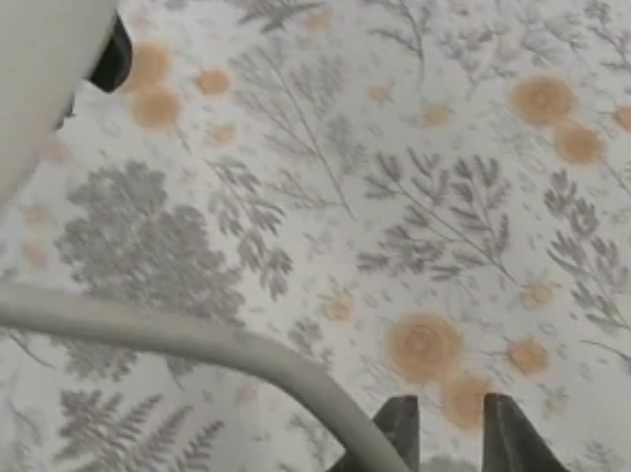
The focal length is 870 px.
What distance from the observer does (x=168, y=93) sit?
581 mm

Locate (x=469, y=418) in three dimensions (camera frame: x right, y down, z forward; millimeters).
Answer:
(77, 92, 425)

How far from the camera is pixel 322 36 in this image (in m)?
0.59

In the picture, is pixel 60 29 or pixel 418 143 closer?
pixel 60 29

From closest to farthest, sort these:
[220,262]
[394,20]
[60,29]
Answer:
[60,29], [220,262], [394,20]

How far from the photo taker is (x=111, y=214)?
1.753 ft

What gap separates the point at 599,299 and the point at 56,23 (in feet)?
1.27

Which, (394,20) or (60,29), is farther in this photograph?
(394,20)

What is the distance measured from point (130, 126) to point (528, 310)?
0.908ft

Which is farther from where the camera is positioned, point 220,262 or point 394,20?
point 394,20

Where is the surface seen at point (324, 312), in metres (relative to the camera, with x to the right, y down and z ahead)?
(0.006, 0.042, 0.473)

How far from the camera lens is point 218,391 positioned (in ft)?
1.51

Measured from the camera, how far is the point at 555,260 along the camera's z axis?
46.6 centimetres

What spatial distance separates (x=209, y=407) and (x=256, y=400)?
0.02 meters

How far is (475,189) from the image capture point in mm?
500

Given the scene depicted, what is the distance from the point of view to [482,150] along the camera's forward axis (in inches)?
20.29

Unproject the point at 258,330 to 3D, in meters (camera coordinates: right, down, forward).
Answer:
(-0.029, 0.052, 0.475)

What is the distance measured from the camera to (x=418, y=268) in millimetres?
478

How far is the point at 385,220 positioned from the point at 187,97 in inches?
6.37

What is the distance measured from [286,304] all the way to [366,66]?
6.93 inches

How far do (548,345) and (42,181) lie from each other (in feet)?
1.05

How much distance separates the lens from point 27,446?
1.513 ft

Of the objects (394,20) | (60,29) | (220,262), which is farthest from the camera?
(394,20)
